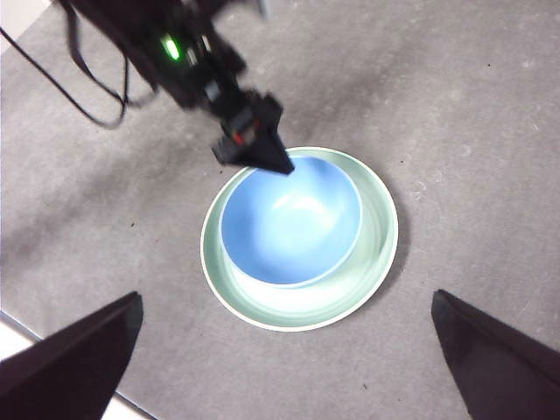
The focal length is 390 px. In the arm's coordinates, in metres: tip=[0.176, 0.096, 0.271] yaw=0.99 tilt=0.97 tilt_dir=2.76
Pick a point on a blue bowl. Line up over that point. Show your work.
Blue bowl: pixel (290, 227)
Going straight down, the gripper lands at: (368, 402)
Error right in the image ≈ -0.063 m
Error up in the image ≈ 0.168 m
Image right, in the arm's axes = (cos(yaw), sin(yaw)) = (cos(0.99), sin(0.99)) = (0.549, 0.836)
Image up, in the arm's axes = (-sin(yaw), cos(yaw)) = (-0.836, 0.549)
Move = error right × image right + error up × image up = -0.063 × (0.549, 0.836) + 0.168 × (-0.836, 0.549) = (-0.175, 0.040) m
Target = tip + move = (0.176, 0.096) + (-0.175, 0.040) = (0.001, 0.136) m
Length of the move = √((-0.175)² + 0.040²) = 0.180 m
Lined up already (within 0.02 m)? 0.180 ≥ 0.02, so no
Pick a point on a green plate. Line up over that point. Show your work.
Green plate: pixel (316, 305)
Going straight down, the gripper lands at: (368, 402)
Error right in the image ≈ -0.040 m
Error up in the image ≈ 0.083 m
Image right, in the arm's axes = (cos(yaw), sin(yaw)) = (cos(0.99), sin(0.99)) = (0.549, 0.836)
Image up, in the arm's axes = (-sin(yaw), cos(yaw)) = (-0.836, 0.549)
Move = error right × image right + error up × image up = -0.040 × (0.549, 0.836) + 0.083 × (-0.836, 0.549) = (-0.091, 0.012) m
Target = tip + move = (0.176, 0.096) + (-0.091, 0.012) = (0.085, 0.108) m
Length of the move = √((-0.091)² + 0.012²) = 0.092 m
Lined up already (within 0.02 m)? 0.092 ≥ 0.02, so no
